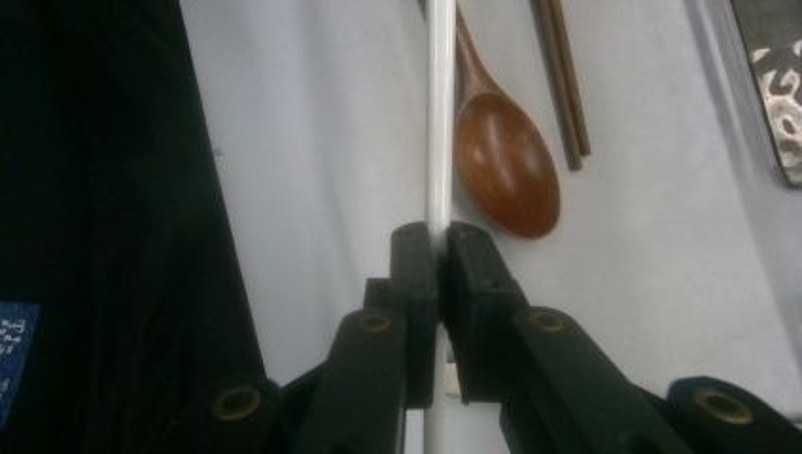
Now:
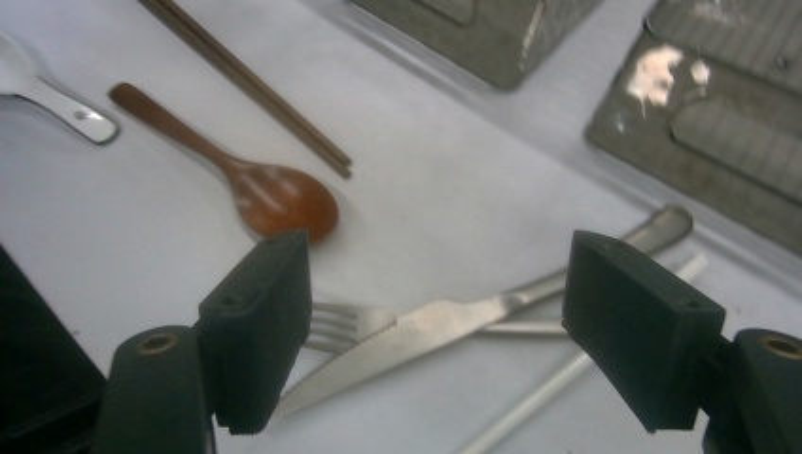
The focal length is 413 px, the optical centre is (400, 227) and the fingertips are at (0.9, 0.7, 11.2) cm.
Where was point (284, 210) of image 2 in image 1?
[514, 190]
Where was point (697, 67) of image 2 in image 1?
out of view
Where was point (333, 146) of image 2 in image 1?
[583, 124]
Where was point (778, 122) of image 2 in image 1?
out of view
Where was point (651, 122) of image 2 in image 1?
out of view
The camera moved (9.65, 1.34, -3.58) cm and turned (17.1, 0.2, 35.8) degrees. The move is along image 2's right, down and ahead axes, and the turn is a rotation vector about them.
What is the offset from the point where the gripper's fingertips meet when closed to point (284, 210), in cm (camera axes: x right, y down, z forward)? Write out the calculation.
Match in image 1: (514, 190)
Lens distortion: small
With the camera's turn undone = (514, 190) rotated by (-17.1, -0.2, -35.8) degrees = (506, 247)
Parallax in x = 506 - 284 = 222 px
Pixels from centre = 506 - 400 = 106 px
Depth = (focal length * move right - pixels from centre * move ahead) / parallax = (413 * 9.65 - 106 * (-3.58)) / 222 = (3985.45 - (-379.48)) / 222 = 4364.93 / 222 = 19.7 cm
Right of the camera = (x - centre x) * depth / focal length = (284 - 400) * 19.7 / 413 = -5.5 cm
Down from the camera = (y - centre y) * depth / focal length = (210 - 227) * 19.7 / 413 = -0.8 cm
Offset = (right, down, depth) - fingertips = (-5.5, -0.8, 19.7) - (0.9, 0.7, 11.2) = (-6.4, -1.5, 8.5) cm
Would the fingertips close on that exact spot? no
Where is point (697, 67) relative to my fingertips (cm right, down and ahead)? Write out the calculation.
Match in image 1: out of view, so can't triangulate
Estimated depth ~ 17.0 cm
Right of the camera ~ 12.4 cm
Down from the camera ~ -6.7 cm
Offset = (right, down, depth) - fingertips = (12.4, -6.7, 17.0) - (0.9, 0.7, 11.2) = (11.5, -7.4, 5.8) cm
Would the fingertips close on that exact spot? no
